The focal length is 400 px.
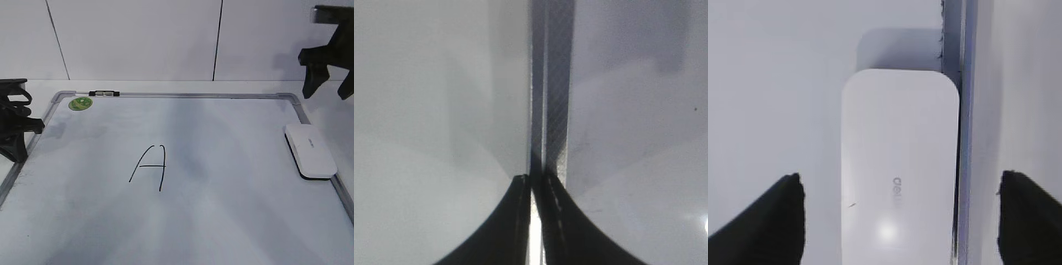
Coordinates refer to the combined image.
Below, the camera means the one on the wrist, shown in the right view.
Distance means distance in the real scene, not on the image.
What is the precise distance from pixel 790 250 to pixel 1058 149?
186 mm

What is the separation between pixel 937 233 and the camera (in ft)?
0.74

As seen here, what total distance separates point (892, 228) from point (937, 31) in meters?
0.11

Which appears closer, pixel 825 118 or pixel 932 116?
pixel 932 116

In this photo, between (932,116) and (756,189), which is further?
(756,189)

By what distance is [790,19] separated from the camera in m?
0.23

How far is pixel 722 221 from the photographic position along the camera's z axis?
10.49 inches

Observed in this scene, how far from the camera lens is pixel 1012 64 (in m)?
0.23

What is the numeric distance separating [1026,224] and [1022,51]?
0.507ft

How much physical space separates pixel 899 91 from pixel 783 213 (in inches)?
4.57

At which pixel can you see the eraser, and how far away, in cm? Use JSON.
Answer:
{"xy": [901, 178], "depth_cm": 21.7}

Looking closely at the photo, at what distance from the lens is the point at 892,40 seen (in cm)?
22.4

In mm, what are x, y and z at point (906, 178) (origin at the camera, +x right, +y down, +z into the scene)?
(12, 25, 217)

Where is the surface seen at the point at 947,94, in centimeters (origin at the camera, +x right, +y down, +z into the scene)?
(3.2, -2.0, 20.3)

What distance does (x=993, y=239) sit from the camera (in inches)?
10.25

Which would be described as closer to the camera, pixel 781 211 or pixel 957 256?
pixel 781 211

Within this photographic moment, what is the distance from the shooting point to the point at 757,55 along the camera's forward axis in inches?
9.24

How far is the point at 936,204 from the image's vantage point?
0.719 feet
